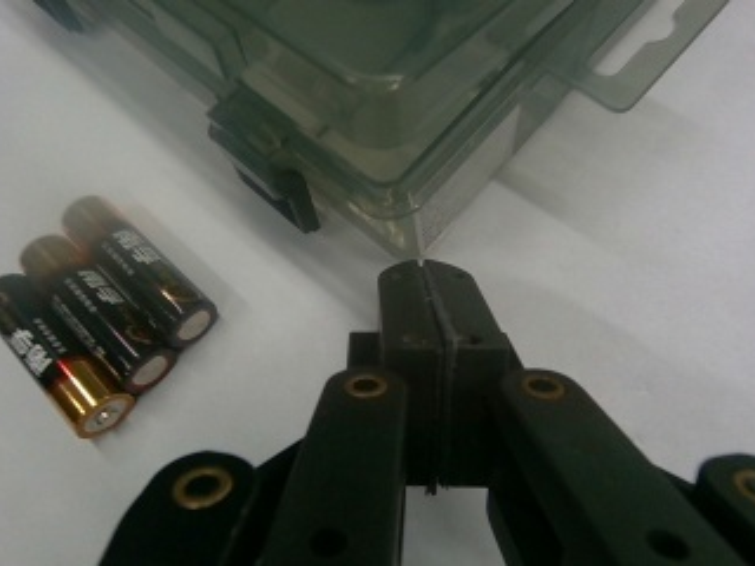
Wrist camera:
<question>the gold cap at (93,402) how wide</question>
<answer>1.7 centimeters.</answer>
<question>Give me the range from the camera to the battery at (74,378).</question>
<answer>11.8 centimeters.</answer>
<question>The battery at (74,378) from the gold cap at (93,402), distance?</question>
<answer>0.8 centimeters.</answer>
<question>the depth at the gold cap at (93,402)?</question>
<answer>11.6 centimeters.</answer>
